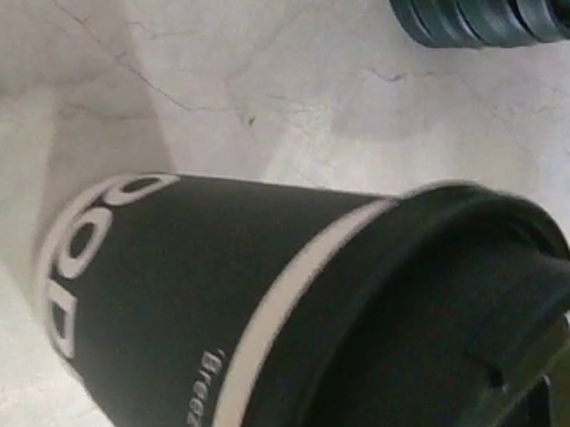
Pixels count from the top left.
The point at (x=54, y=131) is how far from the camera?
around 176mm

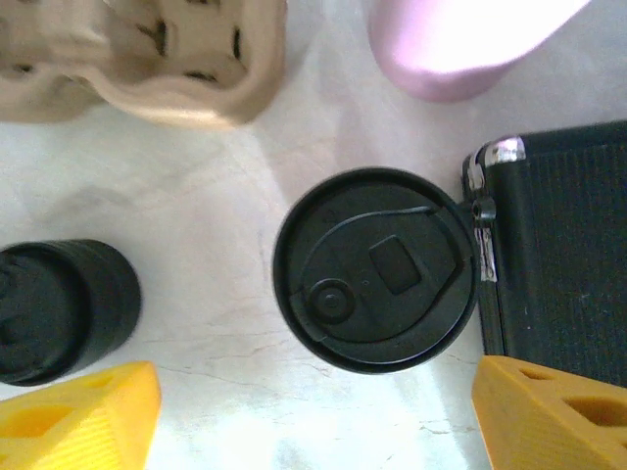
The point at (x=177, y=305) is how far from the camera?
around 282mm

